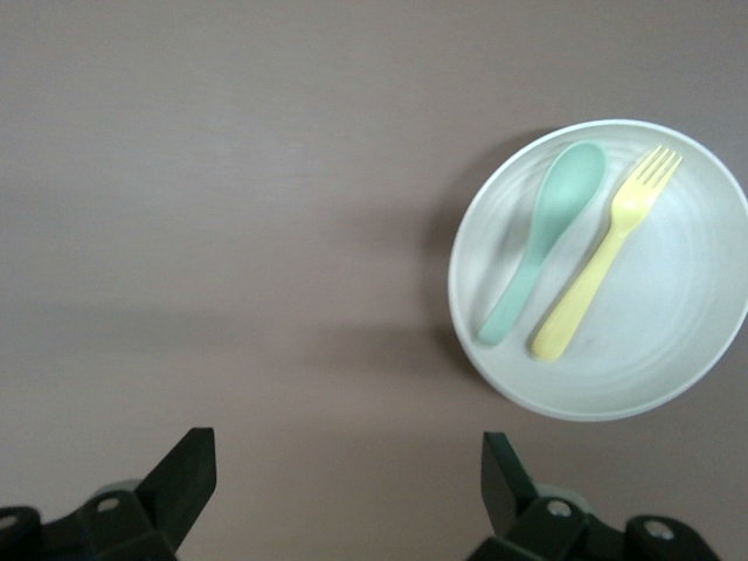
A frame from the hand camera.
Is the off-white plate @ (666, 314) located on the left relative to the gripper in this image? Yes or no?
No.
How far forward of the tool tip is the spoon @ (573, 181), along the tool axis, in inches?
5.6 inches.
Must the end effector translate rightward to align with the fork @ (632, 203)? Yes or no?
Yes.
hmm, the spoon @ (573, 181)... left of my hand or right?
Right.
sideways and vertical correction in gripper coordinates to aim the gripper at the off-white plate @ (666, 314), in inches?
8.6 inches to the right and 1.0 inches up.
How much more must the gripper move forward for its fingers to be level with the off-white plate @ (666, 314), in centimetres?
16.5 centimetres.
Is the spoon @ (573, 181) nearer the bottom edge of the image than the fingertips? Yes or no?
No.
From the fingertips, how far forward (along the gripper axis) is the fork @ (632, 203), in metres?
0.151 metres.
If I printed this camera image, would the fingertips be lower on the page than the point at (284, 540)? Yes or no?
No.
